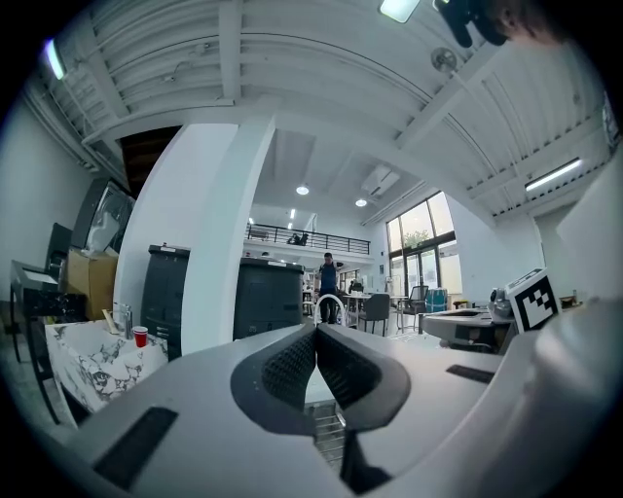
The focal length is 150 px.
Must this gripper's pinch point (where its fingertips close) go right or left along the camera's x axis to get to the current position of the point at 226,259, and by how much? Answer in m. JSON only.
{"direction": "left", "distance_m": 0.438}

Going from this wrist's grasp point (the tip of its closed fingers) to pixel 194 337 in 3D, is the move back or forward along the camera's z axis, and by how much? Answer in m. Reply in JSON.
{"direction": "forward", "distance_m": 0.418}

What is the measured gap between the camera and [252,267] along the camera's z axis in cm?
97.7

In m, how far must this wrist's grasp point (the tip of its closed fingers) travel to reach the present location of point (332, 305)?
3.195

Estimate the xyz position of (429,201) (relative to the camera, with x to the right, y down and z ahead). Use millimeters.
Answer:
(4371, -1865, 4557)

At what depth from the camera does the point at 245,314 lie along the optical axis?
886mm

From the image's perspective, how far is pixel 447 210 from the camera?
12.683 ft

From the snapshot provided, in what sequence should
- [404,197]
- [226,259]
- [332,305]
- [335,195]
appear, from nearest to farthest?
[226,259] → [332,305] → [404,197] → [335,195]

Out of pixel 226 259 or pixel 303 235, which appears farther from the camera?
pixel 303 235

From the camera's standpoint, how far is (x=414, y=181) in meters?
4.372

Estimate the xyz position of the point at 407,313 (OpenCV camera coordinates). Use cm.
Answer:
(188.1, 126.3, 254.0)

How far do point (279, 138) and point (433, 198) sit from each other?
5796 mm

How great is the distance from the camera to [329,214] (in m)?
6.804

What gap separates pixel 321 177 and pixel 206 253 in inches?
232.79

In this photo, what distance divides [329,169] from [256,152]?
200.92 inches

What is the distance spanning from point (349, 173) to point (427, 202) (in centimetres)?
322.2

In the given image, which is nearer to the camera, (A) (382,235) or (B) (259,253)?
(B) (259,253)

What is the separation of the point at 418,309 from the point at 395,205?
467.9cm

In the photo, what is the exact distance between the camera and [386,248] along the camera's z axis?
6551 mm

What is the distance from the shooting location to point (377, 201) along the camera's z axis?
643.2cm

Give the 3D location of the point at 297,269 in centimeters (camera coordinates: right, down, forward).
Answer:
(-12.9, 14.9, 114.2)

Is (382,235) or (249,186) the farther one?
(382,235)

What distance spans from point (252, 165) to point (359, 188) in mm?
5998

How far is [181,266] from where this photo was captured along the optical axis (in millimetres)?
840

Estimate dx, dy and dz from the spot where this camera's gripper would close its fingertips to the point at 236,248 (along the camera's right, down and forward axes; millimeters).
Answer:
(-441, -68, 653)

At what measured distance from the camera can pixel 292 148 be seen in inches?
175.27

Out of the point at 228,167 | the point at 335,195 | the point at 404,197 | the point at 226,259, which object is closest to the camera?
the point at 226,259
